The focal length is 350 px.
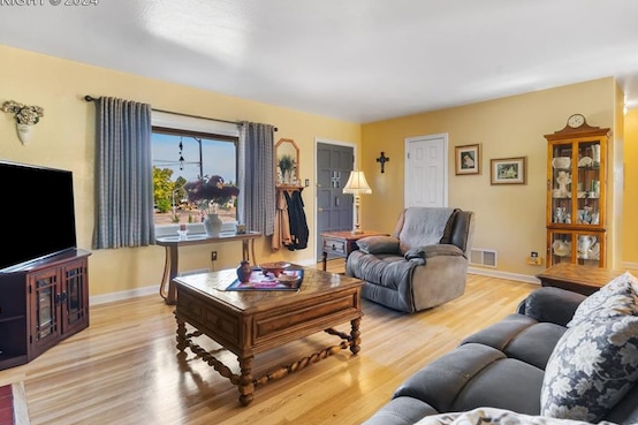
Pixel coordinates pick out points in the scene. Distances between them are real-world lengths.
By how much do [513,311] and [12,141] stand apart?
16.1 ft

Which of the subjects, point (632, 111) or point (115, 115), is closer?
point (115, 115)

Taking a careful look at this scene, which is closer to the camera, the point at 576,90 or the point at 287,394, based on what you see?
the point at 287,394

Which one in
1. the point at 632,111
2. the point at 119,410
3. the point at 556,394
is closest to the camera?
the point at 556,394

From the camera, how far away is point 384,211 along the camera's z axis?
6.14 meters

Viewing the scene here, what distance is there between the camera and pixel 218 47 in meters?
3.10

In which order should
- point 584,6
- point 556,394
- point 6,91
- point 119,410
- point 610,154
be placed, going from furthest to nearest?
point 610,154 → point 6,91 → point 584,6 → point 119,410 → point 556,394

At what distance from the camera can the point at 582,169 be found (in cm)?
393

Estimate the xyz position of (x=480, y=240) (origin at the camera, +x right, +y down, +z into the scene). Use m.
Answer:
(2.31, 0.39, 4.87)

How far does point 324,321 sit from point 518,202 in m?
3.55

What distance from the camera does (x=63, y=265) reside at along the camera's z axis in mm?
2810

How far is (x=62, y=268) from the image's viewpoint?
2798mm

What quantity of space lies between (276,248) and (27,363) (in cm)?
305

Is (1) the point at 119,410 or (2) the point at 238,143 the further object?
(2) the point at 238,143

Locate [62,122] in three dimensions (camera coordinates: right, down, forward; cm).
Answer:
(-250, -88, 342)

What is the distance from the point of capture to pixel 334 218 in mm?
6035

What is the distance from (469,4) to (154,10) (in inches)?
87.4

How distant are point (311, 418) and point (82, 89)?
3718 mm

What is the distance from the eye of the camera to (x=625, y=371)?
831 mm

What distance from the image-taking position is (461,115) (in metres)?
5.01

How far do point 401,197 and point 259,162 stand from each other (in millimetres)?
2501

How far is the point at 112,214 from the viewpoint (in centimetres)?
363

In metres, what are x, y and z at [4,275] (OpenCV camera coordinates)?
(-2.15, 0.43, 2.41)
